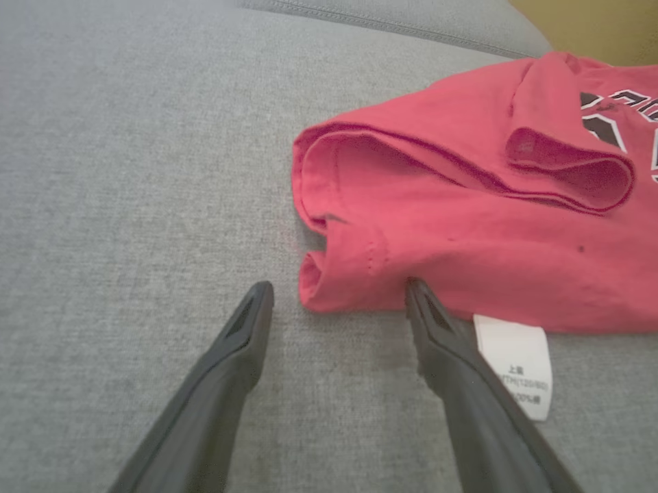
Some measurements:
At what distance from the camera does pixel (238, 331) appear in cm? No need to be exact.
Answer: 8 centimetres.
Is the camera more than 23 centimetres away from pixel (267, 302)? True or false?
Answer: False.
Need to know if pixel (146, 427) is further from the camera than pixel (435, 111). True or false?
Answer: False.
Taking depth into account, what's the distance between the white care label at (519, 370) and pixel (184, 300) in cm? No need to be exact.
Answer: 11 centimetres.
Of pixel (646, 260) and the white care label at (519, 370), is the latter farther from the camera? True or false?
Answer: False.
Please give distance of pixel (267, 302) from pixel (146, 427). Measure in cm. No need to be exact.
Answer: 4 centimetres.
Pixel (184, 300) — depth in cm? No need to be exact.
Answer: 10 centimetres.
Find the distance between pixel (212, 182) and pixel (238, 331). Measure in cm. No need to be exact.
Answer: 7 centimetres.
